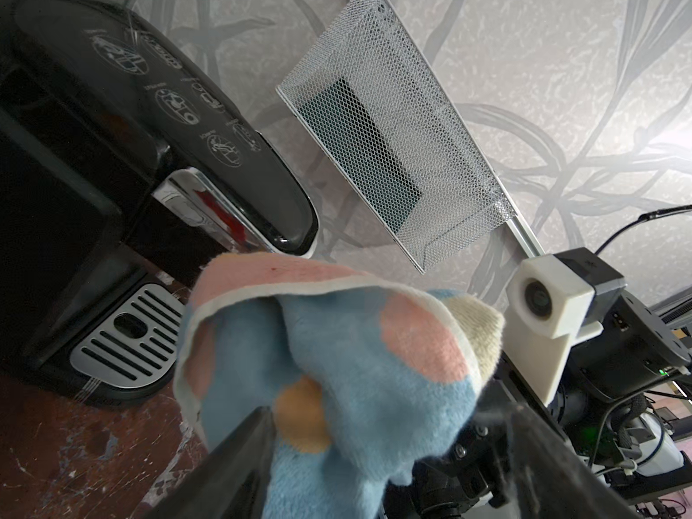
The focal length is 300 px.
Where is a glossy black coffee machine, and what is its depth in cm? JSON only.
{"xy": [128, 178], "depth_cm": 16.6}
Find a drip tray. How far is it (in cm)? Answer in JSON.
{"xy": [125, 353], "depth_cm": 27.5}
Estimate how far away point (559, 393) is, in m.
0.20
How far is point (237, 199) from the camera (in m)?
0.18
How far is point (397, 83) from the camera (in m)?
0.47
